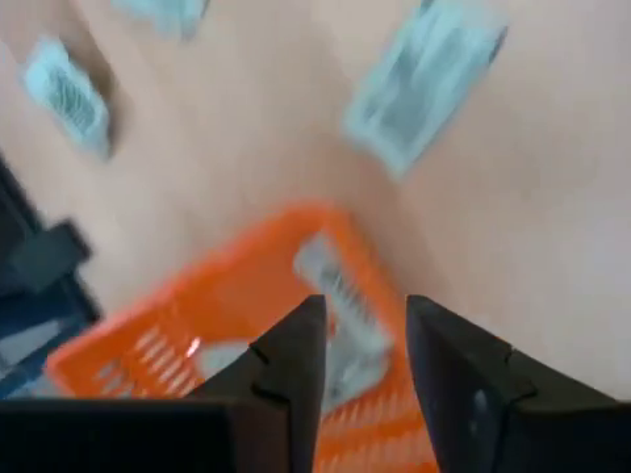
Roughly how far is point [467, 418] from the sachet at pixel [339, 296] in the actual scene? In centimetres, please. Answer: 12.2 centimetres
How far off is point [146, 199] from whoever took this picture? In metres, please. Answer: 0.209 metres
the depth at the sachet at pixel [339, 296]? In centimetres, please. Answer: 19.2 centimetres
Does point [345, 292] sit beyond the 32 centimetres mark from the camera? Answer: No
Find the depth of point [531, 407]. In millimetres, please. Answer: 54 millimetres
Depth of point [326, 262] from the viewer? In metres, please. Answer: 0.189 metres
